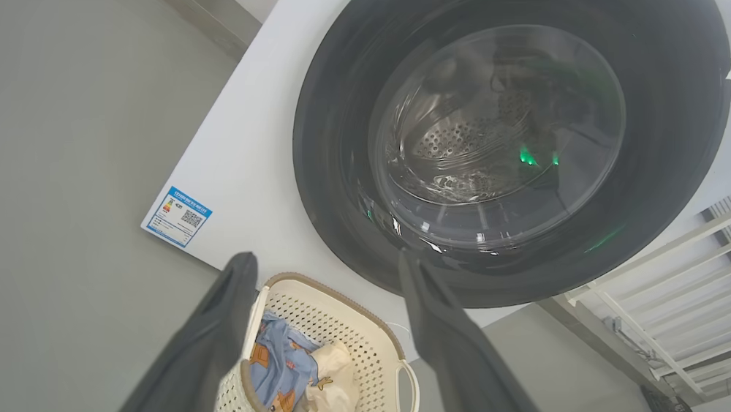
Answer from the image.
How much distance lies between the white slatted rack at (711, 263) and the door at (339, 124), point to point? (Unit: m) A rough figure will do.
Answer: approximately 1.81 meters
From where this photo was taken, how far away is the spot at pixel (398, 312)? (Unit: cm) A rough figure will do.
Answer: approximately 65 centimeters
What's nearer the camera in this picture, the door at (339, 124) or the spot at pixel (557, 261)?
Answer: the door at (339, 124)
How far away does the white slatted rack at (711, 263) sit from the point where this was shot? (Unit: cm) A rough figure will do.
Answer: approximately 150 centimeters
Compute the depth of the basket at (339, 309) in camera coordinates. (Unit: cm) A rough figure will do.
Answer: approximately 62 centimeters
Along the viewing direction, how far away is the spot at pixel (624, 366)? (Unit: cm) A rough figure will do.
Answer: approximately 180 centimeters
